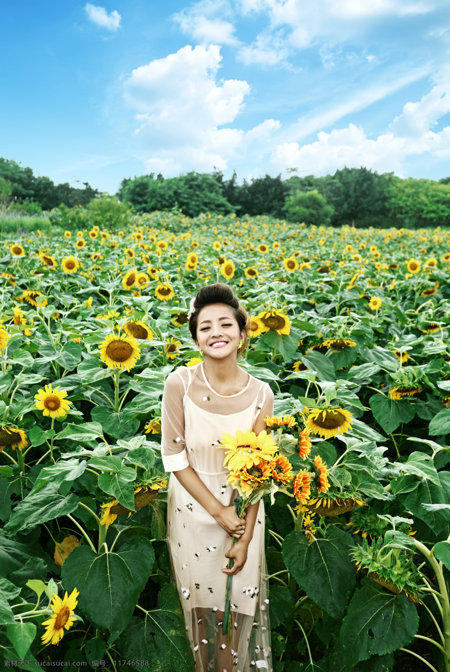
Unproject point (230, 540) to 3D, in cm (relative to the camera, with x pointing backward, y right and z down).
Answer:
(-161, 2, 76)

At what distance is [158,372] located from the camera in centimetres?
209

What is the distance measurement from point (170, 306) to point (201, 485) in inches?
89.2

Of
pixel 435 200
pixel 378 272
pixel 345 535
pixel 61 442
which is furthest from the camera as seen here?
pixel 435 200

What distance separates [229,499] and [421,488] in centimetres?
72

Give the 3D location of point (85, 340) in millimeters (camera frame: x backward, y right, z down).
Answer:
(-2352, -758, 22)

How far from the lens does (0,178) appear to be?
38.2 meters

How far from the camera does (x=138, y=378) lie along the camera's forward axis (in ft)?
8.18

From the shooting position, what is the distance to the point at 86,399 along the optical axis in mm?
2309

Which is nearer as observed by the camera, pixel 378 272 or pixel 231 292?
pixel 231 292

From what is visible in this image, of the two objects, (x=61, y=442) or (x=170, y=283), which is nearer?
(x=61, y=442)

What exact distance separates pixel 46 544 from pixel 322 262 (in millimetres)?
5968

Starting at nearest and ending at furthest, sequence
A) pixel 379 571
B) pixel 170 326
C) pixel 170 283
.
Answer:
pixel 379 571, pixel 170 326, pixel 170 283

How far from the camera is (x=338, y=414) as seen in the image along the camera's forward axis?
5.85 feet

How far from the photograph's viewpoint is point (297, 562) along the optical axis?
5.23 ft

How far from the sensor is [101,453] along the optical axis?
1.51 metres

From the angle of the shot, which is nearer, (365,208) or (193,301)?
(193,301)

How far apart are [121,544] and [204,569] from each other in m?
0.38

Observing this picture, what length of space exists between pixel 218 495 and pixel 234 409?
33 cm

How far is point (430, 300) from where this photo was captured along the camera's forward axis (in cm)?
465

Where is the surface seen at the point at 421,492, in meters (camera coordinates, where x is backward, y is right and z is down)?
(-1.61, 0.73, 0.58)

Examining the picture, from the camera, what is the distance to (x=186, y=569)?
162cm

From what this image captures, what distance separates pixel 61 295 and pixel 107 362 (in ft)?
7.21
